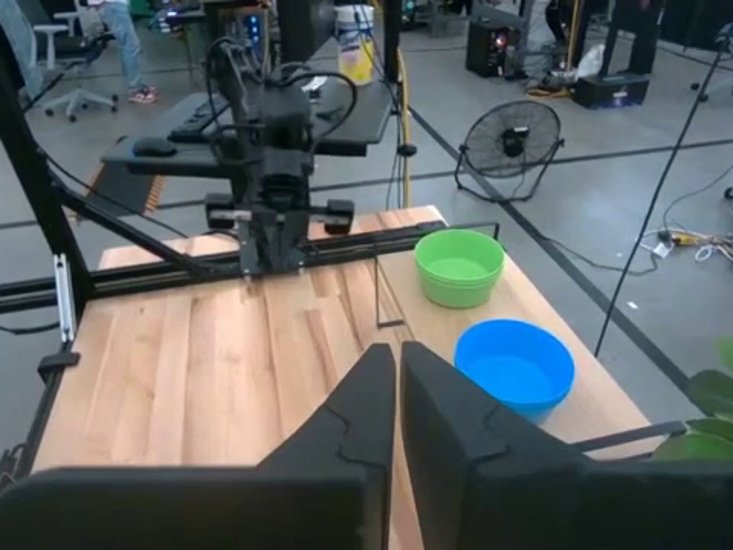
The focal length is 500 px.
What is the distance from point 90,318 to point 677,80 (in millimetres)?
5574

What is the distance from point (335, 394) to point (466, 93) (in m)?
4.895

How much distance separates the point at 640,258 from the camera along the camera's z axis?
2.460 metres

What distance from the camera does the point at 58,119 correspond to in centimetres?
423.8

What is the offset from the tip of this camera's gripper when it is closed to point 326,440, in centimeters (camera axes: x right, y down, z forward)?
(-1.2, 0.2, -4.6)

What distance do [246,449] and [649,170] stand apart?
11.097 ft

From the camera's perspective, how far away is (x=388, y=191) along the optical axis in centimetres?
304.5

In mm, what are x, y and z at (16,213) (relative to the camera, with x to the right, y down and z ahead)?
(-2085, -367, 2855)

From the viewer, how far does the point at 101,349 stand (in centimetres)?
80.7

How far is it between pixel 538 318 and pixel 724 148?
12.237ft

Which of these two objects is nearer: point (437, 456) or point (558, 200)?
point (437, 456)

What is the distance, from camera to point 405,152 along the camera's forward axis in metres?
1.567

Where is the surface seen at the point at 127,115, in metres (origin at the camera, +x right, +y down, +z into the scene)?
(-2.107, -1.404, 4.278)

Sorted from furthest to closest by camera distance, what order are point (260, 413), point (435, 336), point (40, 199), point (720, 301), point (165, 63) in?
point (165, 63)
point (720, 301)
point (40, 199)
point (260, 413)
point (435, 336)

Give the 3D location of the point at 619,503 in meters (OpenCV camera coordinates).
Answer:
(0.018, 0.017, 0.036)

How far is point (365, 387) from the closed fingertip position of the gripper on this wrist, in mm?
30

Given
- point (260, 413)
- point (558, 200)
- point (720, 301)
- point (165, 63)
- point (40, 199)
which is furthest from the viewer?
point (165, 63)

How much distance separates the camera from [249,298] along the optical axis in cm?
91.9

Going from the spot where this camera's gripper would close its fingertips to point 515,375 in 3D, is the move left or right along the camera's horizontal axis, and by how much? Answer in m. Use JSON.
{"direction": "right", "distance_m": 0.155}

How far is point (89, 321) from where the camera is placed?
2.822ft

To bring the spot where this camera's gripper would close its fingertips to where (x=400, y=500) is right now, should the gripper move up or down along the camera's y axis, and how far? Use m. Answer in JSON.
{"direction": "down", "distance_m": 0.255}

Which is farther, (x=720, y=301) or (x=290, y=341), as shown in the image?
(x=720, y=301)

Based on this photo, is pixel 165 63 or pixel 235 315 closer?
pixel 235 315

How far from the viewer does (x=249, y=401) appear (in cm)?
72.1

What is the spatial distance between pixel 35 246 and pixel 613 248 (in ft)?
9.822

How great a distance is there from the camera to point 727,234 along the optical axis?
2596 mm

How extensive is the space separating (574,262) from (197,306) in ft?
6.592
